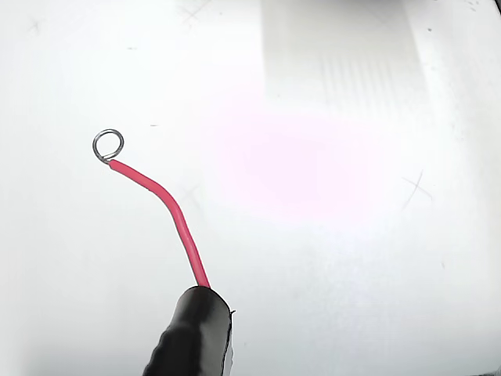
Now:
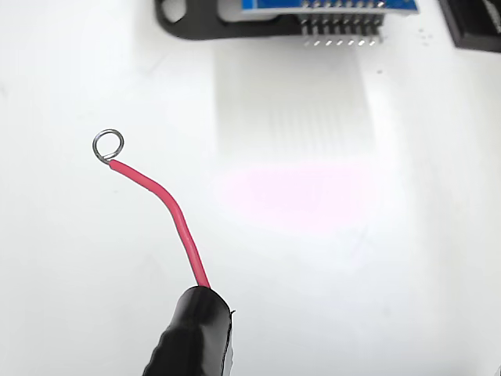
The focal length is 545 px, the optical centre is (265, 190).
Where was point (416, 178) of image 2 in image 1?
[471, 134]
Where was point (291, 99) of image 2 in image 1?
[342, 51]
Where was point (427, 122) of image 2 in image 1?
[479, 80]
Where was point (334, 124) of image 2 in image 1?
[387, 77]
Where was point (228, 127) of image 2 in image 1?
[277, 75]
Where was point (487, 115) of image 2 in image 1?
out of view
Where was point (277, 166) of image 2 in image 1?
[329, 115]
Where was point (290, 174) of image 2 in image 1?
[342, 124]
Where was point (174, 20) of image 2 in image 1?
out of view
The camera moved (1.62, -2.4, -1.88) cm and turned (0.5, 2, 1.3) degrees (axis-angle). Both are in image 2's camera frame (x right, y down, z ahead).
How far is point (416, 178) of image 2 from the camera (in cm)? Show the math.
In image 1: (471, 134)
Lens distortion: too large to triangulate
Estimated depth ≈ 29.7 cm
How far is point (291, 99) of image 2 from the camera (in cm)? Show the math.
In image 1: (342, 51)
Lens distortion: too large to triangulate
Estimated depth ≈ 31.9 cm
